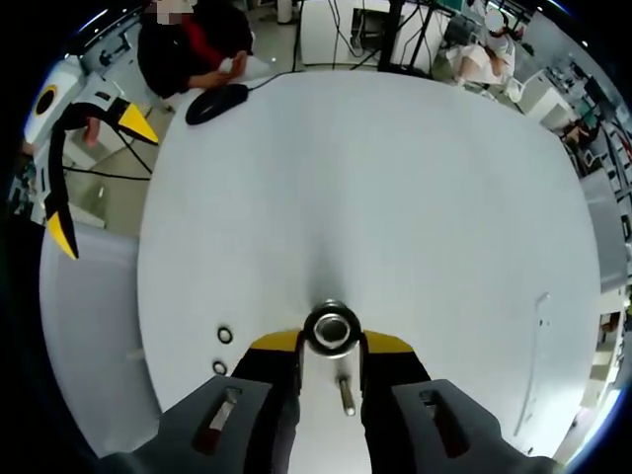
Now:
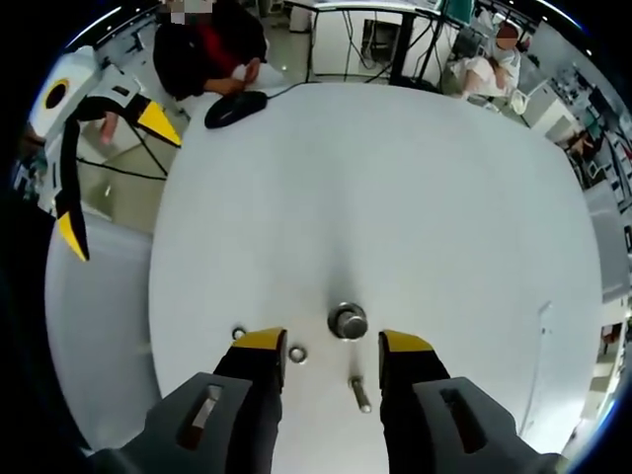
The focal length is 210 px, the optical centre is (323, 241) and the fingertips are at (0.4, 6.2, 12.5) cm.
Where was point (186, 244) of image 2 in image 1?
[170, 245]
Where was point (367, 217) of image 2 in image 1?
[354, 212]
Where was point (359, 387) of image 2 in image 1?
[346, 387]
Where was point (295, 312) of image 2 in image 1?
[281, 312]
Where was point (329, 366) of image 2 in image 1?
[316, 366]
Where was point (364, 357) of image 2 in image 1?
[351, 357]
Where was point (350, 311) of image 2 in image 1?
[334, 311]
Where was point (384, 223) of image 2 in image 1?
[372, 218]
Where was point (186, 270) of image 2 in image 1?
[171, 272]
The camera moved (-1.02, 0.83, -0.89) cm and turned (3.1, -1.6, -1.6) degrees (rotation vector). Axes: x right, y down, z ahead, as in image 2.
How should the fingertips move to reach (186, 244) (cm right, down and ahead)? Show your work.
In image 1: (170, 245)
Lens distortion: too large to triangulate
Depth ≈ 22.2 cm
Right of the camera ≈ -17.2 cm
Down from the camera ≈ 0.3 cm
From the fingertips = (right, down, depth) - fingertips = (-17.2, 0.3, 22.2) - (0.4, 6.2, 12.5) = (-17.6, -5.9, 9.7) cm
Would closing now pinch that exact spot? no
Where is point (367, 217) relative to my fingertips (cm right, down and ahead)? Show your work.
In image 1: (354, 212)
Lens distortion: small
Corrected for the turn = (354, 212) rotated by (-3.1, 1.6, 1.6) degrees = (360, 224)
Parallax in x = 360 - 367 = -7 px, too small to triangulate
Depth ≈ 22.9 cm
Right of the camera = (x - centre x) * depth / focal length = (367 - 323) * 22.9 / 210 = 4.8 cm
Down from the camera = (y - centre y) * depth / focal length = (217 - 241) * 22.9 / 210 = -2.6 cm
From the fingertips = (right, down, depth) - fingertips = (4.8, -2.6, 22.9) - (0.4, 6.2, 12.5) = (4.4, -8.8, 10.4) cm
Would closing now pinch that exact spot? no
